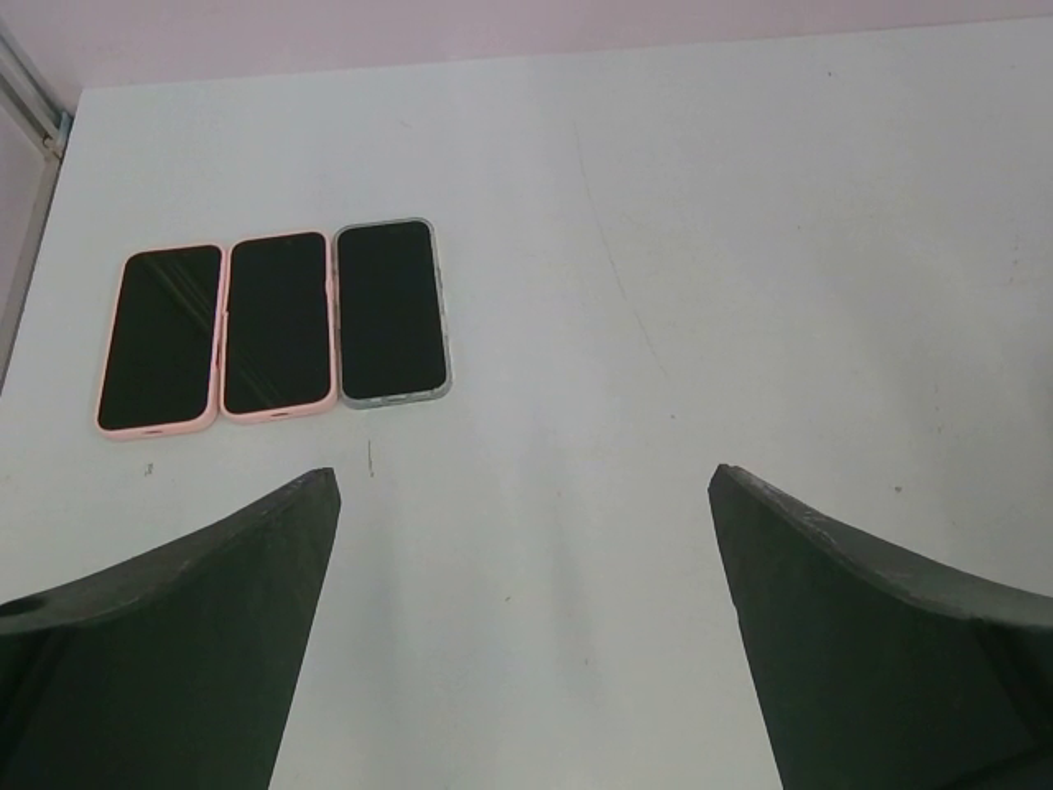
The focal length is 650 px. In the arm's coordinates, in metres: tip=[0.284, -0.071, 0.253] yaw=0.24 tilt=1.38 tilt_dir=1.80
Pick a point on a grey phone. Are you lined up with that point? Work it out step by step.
Grey phone: at (394, 310)
Spot straight below the gripper: (525, 639)
Offset right in the picture: about -0.091 m
Offset up in the picture: about 0.220 m
Picture right, in the arm's axes = (cos(yaw), sin(yaw)) = (cos(0.24), sin(0.24)) = (0.971, 0.238)
Picture up, in the arm's axes = (-sin(yaw), cos(yaw)) = (-0.238, 0.971)
Move = offset right * picture right + offset up * picture up = -0.091 * (0.971, 0.238) + 0.220 * (-0.238, 0.971) = (-0.141, 0.192) m
Goal = tip + move = (0.284, -0.071) + (-0.141, 0.192) = (0.143, 0.121) m
Length of the move = sqrt((-0.141)^2 + 0.192^2) = 0.238 m
Lined up (within 0.02 m)? 0.238 >= 0.02, so no
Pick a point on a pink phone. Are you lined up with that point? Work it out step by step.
Pink phone: at (162, 339)
Spot straight below the gripper: (525, 639)
Offset right in the picture: about -0.249 m
Offset up in the picture: about 0.194 m
Picture right, in the arm's axes = (cos(yaw), sin(yaw)) = (cos(0.24), sin(0.24)) = (0.971, 0.238)
Picture up, in the arm's axes = (-sin(yaw), cos(yaw)) = (-0.238, 0.971)
Move = offset right * picture right + offset up * picture up = -0.249 * (0.971, 0.238) + 0.194 * (-0.238, 0.971) = (-0.288, 0.129) m
Goal = tip + move = (0.284, -0.071) + (-0.288, 0.129) = (-0.004, 0.058) m
Length of the move = sqrt((-0.288)^2 + 0.129^2) = 0.316 m
Lined up (within 0.02 m)? 0.316 >= 0.02, so no
